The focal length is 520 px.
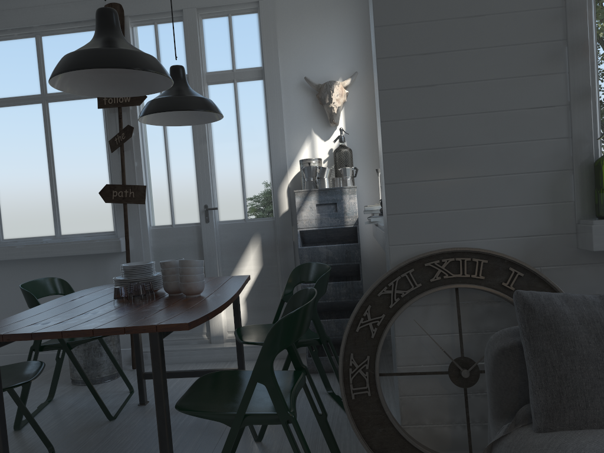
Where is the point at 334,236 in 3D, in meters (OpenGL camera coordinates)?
(0.27, -0.01, -4.39)

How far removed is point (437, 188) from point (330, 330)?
6.83ft

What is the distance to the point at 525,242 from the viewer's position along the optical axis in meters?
2.46

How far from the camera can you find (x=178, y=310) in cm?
255

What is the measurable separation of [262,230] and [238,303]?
1327mm

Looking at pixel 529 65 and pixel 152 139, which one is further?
pixel 152 139

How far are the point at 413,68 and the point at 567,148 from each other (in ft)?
2.63

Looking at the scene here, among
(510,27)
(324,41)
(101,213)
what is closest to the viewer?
(510,27)

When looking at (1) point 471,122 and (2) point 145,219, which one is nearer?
(1) point 471,122

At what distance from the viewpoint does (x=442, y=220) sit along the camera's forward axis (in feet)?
8.17

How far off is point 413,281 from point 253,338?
1244 mm

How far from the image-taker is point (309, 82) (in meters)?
4.75

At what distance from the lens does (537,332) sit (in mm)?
1921

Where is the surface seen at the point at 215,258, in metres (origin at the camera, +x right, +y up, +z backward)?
(-0.83, -0.22, -4.99)

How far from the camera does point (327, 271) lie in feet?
11.1

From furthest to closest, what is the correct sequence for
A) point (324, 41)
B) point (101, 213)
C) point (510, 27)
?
1. point (101, 213)
2. point (324, 41)
3. point (510, 27)

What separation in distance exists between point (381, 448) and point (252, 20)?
399 centimetres

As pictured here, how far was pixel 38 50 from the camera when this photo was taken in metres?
5.10

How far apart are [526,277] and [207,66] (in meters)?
3.69

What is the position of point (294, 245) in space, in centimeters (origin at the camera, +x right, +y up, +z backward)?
(-8, -9, -494)

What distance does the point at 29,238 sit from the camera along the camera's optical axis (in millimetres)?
5232

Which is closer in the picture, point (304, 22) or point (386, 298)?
point (386, 298)

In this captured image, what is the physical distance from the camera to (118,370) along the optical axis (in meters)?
4.21
